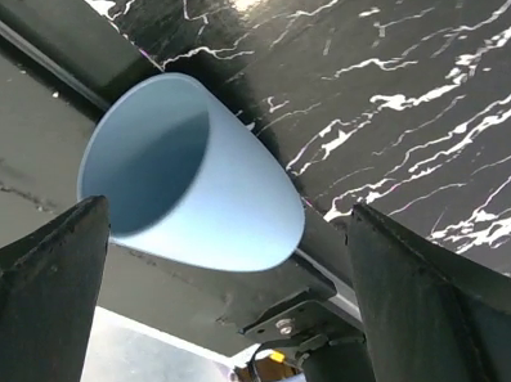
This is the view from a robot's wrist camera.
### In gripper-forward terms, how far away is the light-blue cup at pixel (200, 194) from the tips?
I'd say 0.030 m.

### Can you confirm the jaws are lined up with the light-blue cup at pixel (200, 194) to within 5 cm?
Yes

